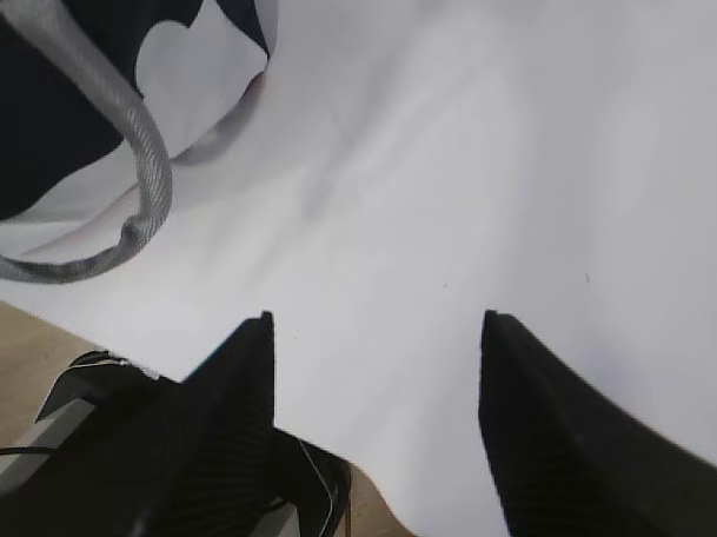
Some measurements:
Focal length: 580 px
| the grey woven handle z-depth (mm) | 199 |
| left or right from the gripper to the grey woven handle | left |
| Wrist-cam up/down from the tool axis toward the grey woven handle | up |
